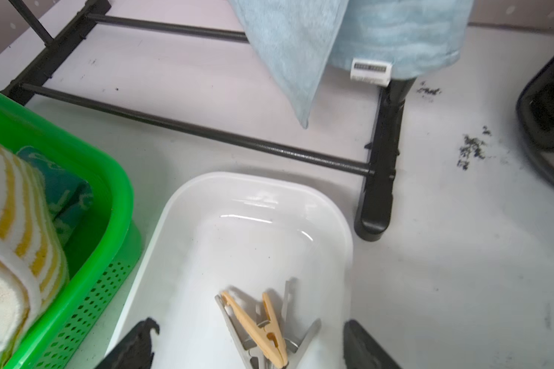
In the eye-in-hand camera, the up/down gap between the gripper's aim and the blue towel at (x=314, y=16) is 112 mm up.
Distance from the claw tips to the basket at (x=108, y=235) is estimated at 141 mm.
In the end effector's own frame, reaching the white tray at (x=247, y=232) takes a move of 1 mm left, 72 mm down and 163 mm forward.
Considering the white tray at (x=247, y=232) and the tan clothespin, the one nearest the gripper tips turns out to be the tan clothespin.
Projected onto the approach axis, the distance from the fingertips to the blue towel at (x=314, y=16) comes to 154 mm.
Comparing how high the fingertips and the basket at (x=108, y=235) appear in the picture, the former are lower.
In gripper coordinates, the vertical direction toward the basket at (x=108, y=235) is down.
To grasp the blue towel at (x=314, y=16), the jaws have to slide right.
